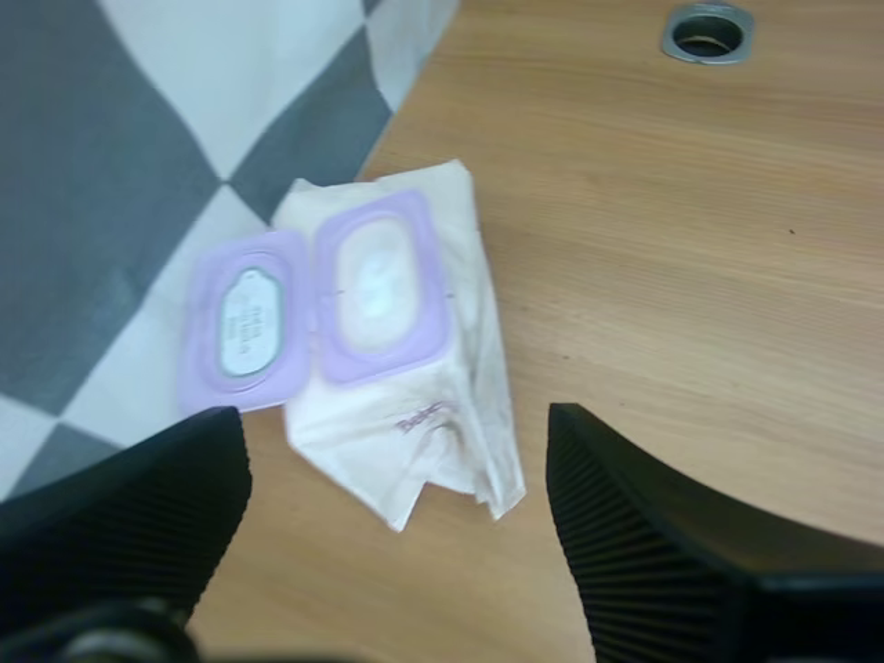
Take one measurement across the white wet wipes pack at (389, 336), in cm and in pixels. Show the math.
Real size ~ 16.9 cm
Opposite edges: (370, 183), (412, 509)
Apparent size = sqrt((412 - 370)**2 + (509 - 183)**2) = 329 px
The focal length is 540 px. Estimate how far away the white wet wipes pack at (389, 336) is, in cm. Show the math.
Distance from the camera = focal length * real size / apparent size = 540 * 16.9 / 329 = 27.7 cm
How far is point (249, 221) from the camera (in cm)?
35.1
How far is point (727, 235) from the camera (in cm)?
34.3
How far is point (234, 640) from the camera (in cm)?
25.5
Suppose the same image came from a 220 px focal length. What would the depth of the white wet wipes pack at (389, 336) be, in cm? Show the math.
Distance from the camera = focal length * real size / apparent size = 220 * 16.9 / 329 = 11.3 cm
